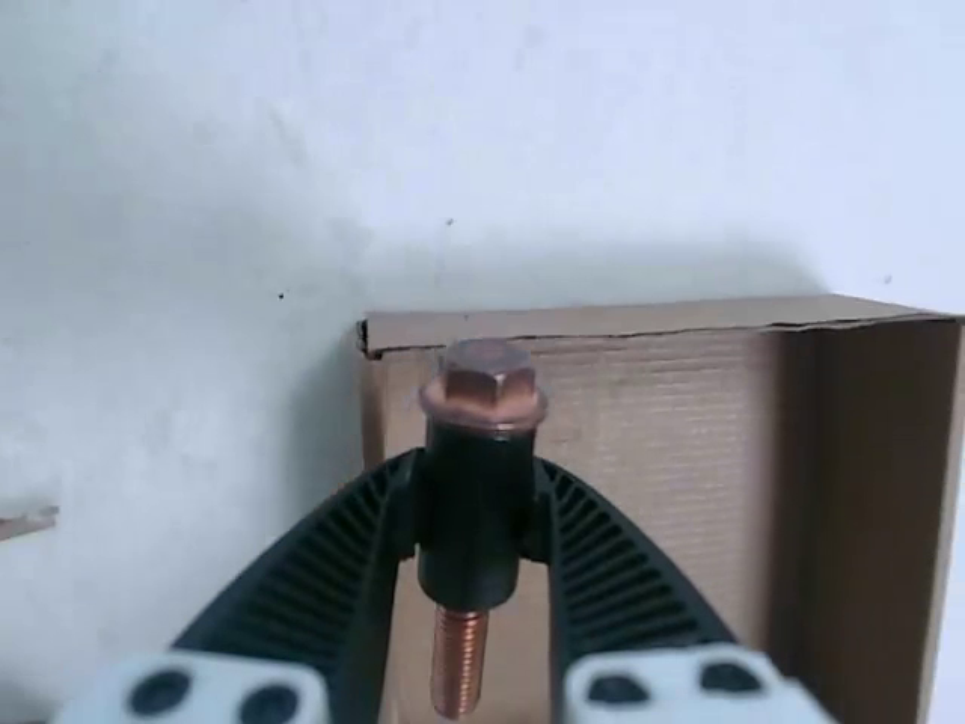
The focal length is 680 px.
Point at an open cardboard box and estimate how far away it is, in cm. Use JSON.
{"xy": [679, 438], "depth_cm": 21.7}
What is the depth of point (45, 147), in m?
0.169
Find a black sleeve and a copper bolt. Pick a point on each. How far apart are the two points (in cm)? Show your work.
Black sleeve: pixel (471, 521), depth ~ 11.9 cm
Copper bolt: pixel (484, 385), depth ~ 11.0 cm
Offset in the image plane ~ 2.4 cm
Depth offset = 11.9 - 11.0 = 0.9 cm
Distance = sqrt(offset in the image plane**2 + depth offset**2) = sqrt(2.4**2 + 0.9**2) = 2.6 cm
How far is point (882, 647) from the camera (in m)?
0.202
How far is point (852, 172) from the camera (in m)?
0.212
